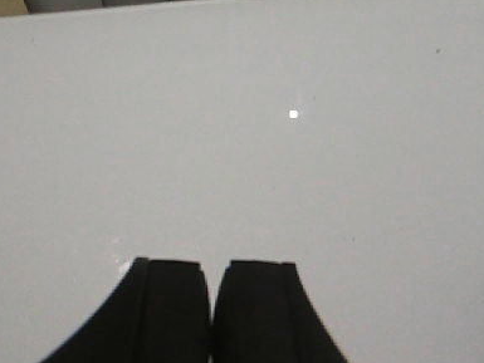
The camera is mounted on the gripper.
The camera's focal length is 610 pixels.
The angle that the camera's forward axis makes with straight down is 47 deg.
